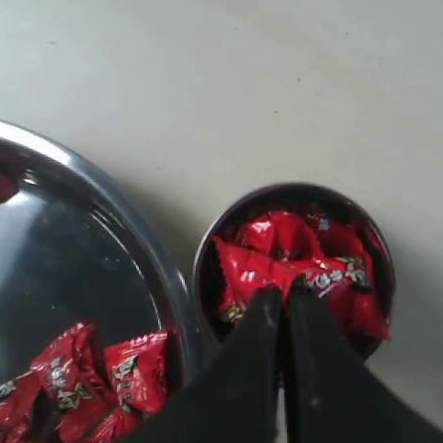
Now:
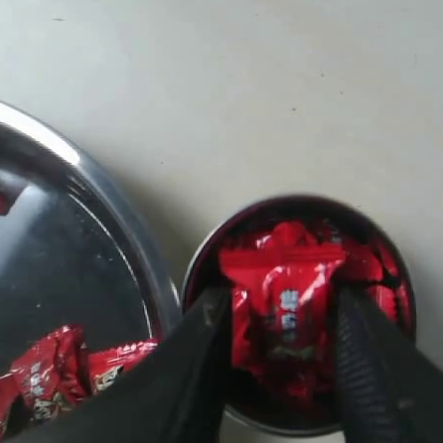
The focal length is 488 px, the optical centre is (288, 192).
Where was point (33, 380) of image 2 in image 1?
[54, 374]
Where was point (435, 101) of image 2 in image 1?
[402, 100]
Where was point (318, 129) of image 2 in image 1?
[299, 130]
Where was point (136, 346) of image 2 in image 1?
[147, 337]
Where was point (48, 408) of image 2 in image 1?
[70, 398]
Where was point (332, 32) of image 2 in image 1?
[306, 41]
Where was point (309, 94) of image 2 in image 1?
[289, 99]
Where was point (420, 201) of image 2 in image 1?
[394, 190]
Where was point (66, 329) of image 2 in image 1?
[80, 326]
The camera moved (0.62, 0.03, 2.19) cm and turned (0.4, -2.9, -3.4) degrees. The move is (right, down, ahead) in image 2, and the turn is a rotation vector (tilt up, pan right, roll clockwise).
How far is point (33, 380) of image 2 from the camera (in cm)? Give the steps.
In image 1: (54, 374)
Lens distortion: small
With the camera's turn undone = (54, 374) rotated by (-0.4, 2.9, 3.4) degrees = (73, 360)
Parallax in x = 73 − 33 = 40 px
Pixels from centre = 73 − 288 = -215 px
Depth = (focal length × move right − pixels from centre × move ahead) / parallax = (488 × 0.62 − (-215) × 2.19) / 40 = (302.56 − (-470.85)) / 40 = 773.41 / 40 = 19.3 cm
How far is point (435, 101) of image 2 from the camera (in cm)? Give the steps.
In image 1: (402, 100)
Lens distortion: small
With the camera's turn undone = (402, 100) rotated by (-0.4, 2.9, 3.4) degrees = (433, 110)
Parallax in y = 110 − 101 = 9 px, too small to triangulate
Depth ≈ 21.8 cm
